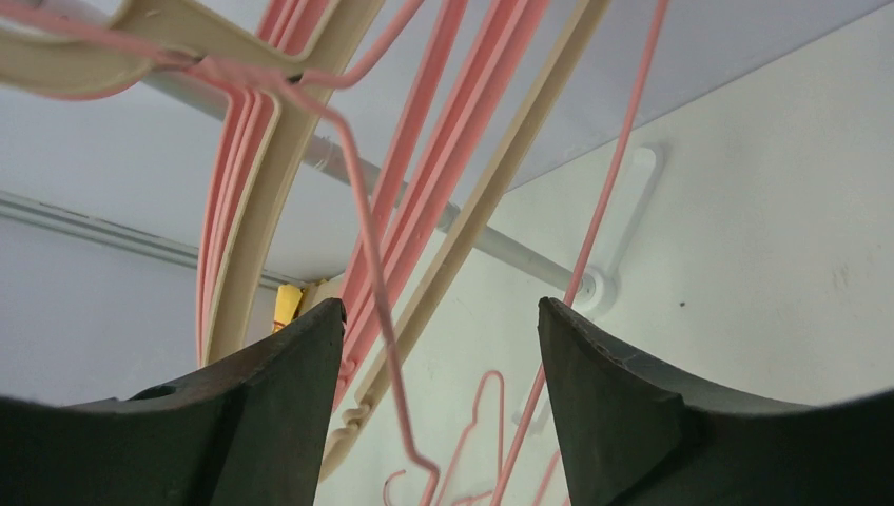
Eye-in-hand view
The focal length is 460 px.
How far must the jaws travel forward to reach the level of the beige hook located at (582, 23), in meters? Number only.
0.120

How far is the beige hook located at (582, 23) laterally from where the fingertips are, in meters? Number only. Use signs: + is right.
0.061

